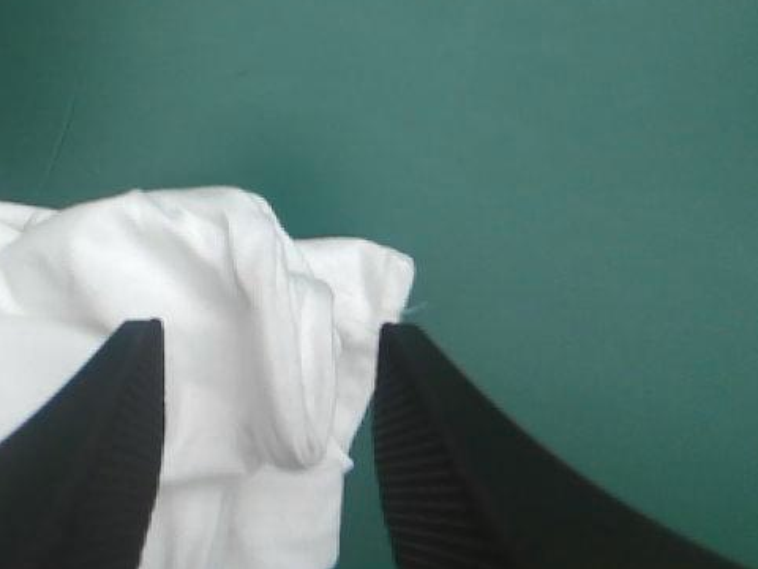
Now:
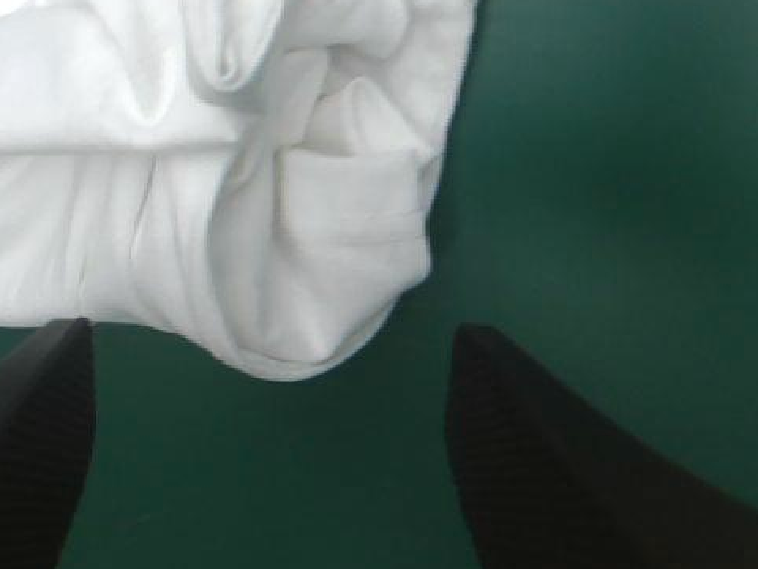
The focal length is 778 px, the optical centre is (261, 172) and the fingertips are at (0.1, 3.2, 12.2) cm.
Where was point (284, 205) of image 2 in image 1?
[240, 517]
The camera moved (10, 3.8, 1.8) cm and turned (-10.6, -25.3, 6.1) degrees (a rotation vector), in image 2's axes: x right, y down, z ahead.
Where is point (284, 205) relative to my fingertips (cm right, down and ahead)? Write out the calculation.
Match in image 1: (240, 517)
Lens distortion: small
Without the rotation = (240, 517) rotated by (10.6, 25.3, -6.1) degrees = (625, 360)
Shift in x = 625 − 284 = 341 px
Pixels from centre = 625 − 261 = 364 px
Depth = (focal length × move right − pixels from centre × move ahead) ÷ shift = (778 × 10 − 364 × 1.8) ÷ 341 = (7780 − 655.2) ÷ 341 = 7124.8 ÷ 341 = 20.9 cm
Right of the camera = (x − centre x) × depth ÷ focal length = (284 − 261) × 20.9 ÷ 778 = 0.6 cm
Down from the camera = (y − centre y) × depth ÷ focal length = (205 − 172) × 20.9 ÷ 778 = 0.9 cm
From the fingertips = (right, down, depth) − fingertips = (0.6, 0.9, 20.9) − (0.1, 3.2, 12.2) = (0.5, -2.3, 8.7) cm
Between the fingers? no
